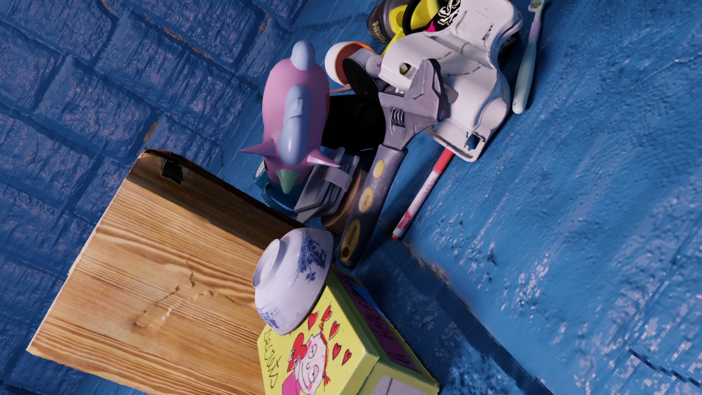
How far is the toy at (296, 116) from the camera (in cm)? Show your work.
Edges: (306, 40), (284, 193)
Physical size ≈ 20.5 cm
Size in pixels = √((306 - 284)² + (193 - 40)²) = 155 px
Focal length ≈ 500 px
Depth = focal length × physical size / size in pixels = 500 × 20.5 / 155 = 66.1 cm
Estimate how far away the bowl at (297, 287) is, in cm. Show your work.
Edges: (327, 230), (275, 333)
Physical size ≈ 11.4 cm
Size in pixels = √((327 - 275)² + (333 - 230)²) = 115 px
Depth = focal length × physical size / size in pixels = 500 × 11.4 / 115 = 49.6 cm
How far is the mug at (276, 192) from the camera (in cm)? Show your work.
Edges: (253, 177), (299, 197)
Physical size ≈ 8.4 cm
Size in pixels = √((299 - 253)² + (197 - 177)²) = 50 px
Depth = focal length × physical size / size in pixels = 500 × 8.4 / 50 = 84.0 cm
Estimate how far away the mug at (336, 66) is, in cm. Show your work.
Edges: (365, 43), (332, 80)
Physical size ≈ 9.2 cm
Size in pixels = √((365 - 332)² + (80 - 43)²) = 50 px
Depth = focal length × physical size / size in pixels = 500 × 9.2 / 50 = 92.0 cm
